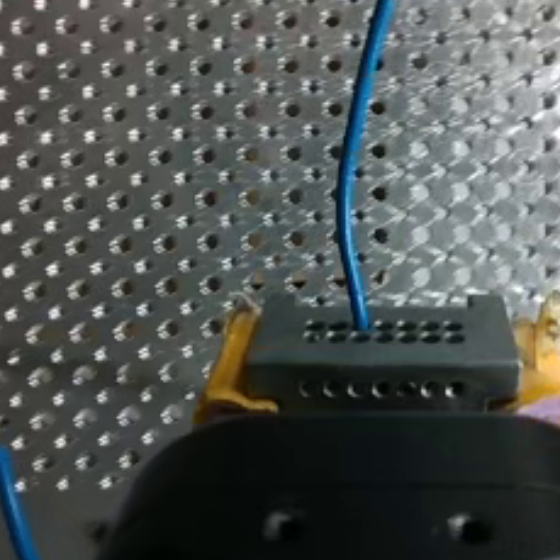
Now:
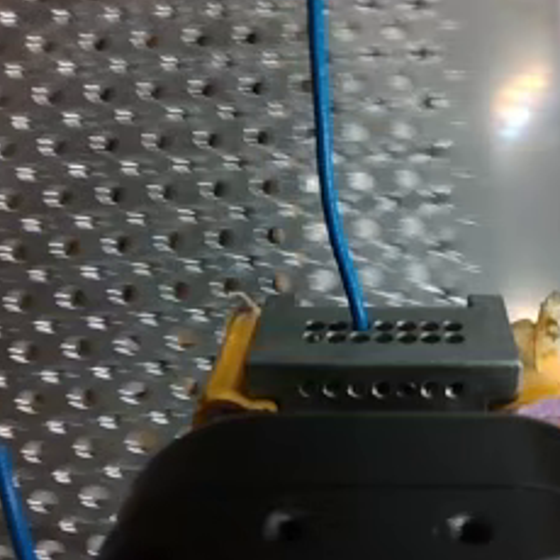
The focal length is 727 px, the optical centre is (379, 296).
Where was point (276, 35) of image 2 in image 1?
out of view
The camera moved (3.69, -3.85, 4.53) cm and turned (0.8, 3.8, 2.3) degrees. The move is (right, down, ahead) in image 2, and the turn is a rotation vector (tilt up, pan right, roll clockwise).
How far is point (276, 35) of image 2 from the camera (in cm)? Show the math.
Match in image 1: out of view, so can't triangulate
Depth ≈ 29.7 cm
